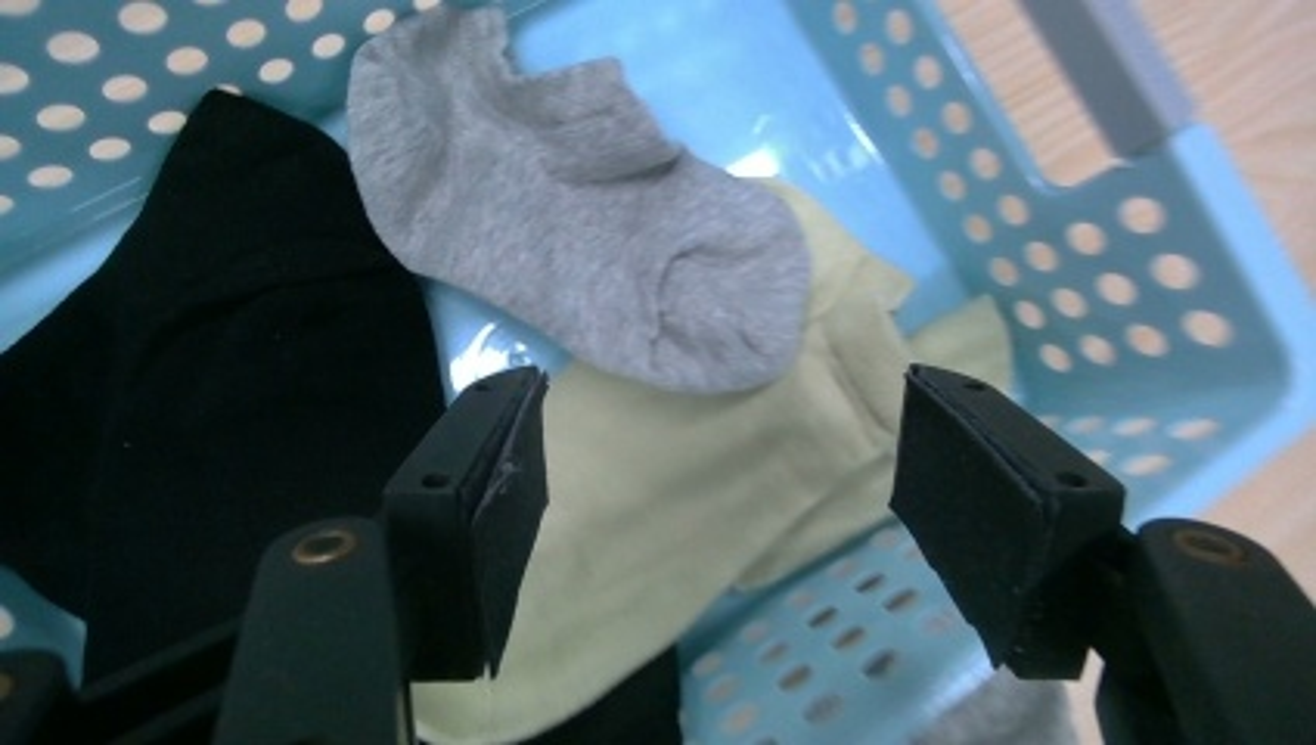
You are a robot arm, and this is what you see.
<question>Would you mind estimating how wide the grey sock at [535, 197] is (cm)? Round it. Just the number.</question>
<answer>7</answer>
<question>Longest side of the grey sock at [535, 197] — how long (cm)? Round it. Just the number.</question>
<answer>14</answer>
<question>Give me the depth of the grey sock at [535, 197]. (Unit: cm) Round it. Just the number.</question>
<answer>18</answer>
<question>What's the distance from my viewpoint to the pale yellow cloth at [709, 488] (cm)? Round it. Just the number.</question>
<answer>19</answer>
